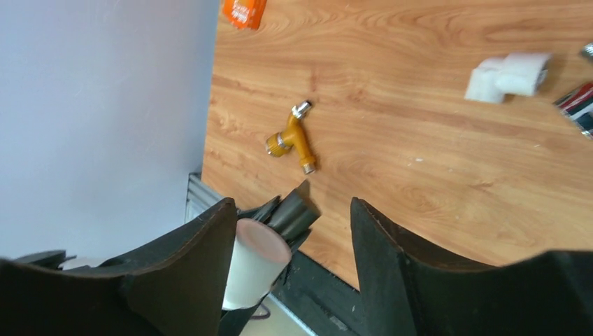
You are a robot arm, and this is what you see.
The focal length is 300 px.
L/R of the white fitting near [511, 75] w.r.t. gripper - right
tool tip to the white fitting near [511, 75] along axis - 6 in
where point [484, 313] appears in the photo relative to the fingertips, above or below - below
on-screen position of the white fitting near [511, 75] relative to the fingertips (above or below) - above
